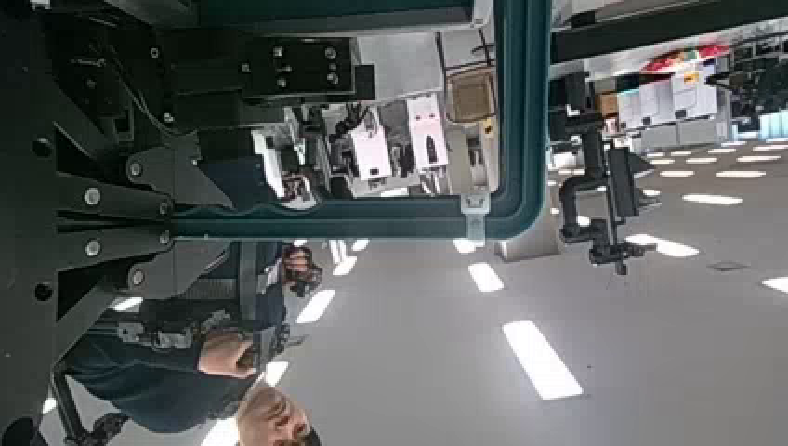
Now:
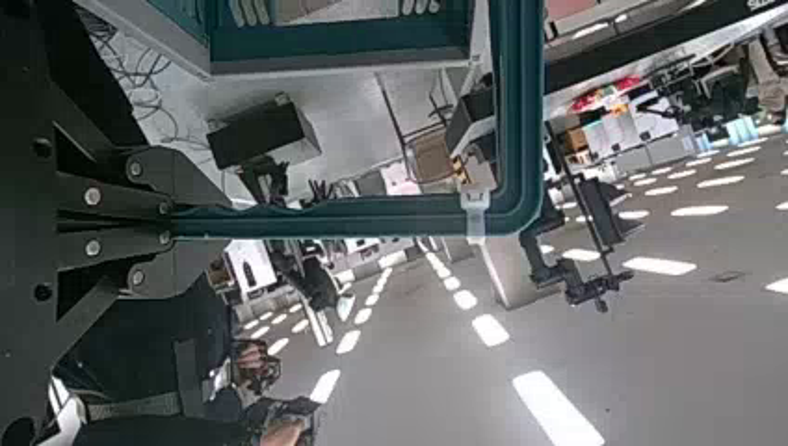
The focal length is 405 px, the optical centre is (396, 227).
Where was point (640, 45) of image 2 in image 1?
[747, 9]
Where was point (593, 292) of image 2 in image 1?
[618, 255]
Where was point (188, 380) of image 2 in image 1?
[248, 269]
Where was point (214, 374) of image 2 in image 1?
[269, 268]
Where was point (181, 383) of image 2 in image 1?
[241, 271]
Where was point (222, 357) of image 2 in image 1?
[277, 254]
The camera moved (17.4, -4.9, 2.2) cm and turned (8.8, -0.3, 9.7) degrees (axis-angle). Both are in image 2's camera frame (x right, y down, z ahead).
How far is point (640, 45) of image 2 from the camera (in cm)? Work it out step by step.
Same point in image 1: (747, 9)
Lens distortion: small
Without the rotation = (747, 9) rotated by (-8.8, 0.3, -9.7) degrees = (690, 32)
Disparity in x = 690 - 640 = 50 px
Pixels from centre = 690 - 396 = 294 px
Depth = (focal length * move right - pixels from centre * move ahead) / disparity = (405 * 17.4 - 294 * 2.2) / 50 = (7047 - 646.8) / 50 = 6400.2 / 50 = 128.0 cm
